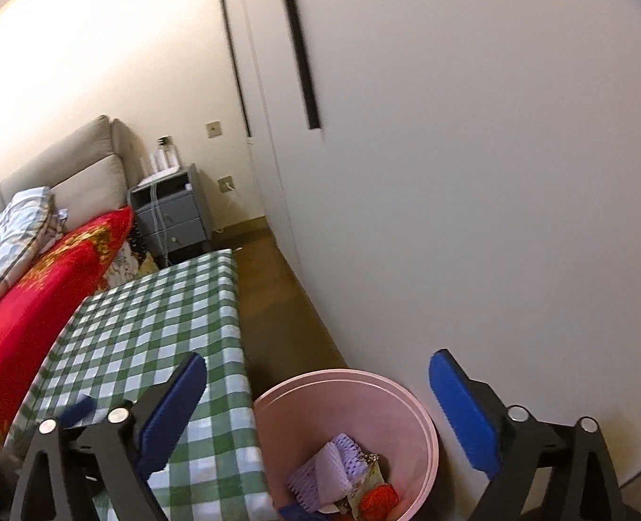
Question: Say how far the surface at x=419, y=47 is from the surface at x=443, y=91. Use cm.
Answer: 3.8 cm.

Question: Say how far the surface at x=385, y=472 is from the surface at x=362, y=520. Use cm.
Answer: 10.1 cm.

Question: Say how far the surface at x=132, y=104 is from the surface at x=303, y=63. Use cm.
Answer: 153.7 cm.

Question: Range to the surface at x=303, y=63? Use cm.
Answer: 31.6 cm.

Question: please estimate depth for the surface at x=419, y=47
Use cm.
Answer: 14.7 cm.

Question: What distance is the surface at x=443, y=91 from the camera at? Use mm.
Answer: 148 mm.

